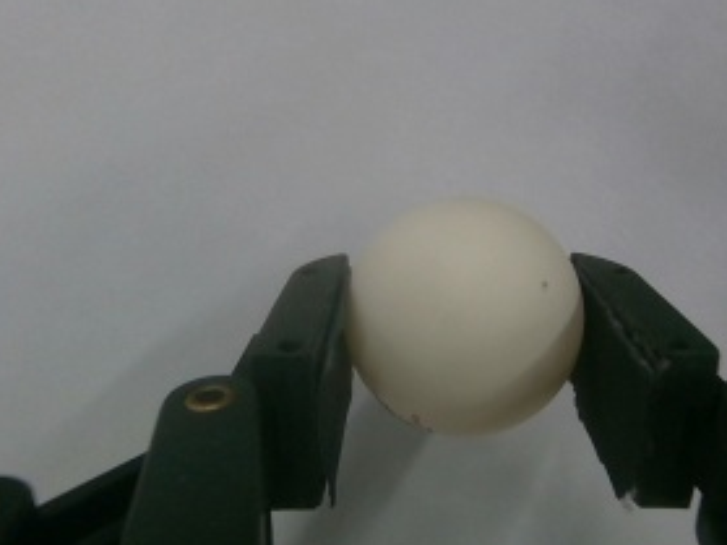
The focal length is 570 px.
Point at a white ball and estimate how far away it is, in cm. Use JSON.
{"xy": [467, 306], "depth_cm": 7.1}
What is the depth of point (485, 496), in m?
0.124
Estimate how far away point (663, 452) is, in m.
0.067
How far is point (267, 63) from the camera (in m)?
0.192
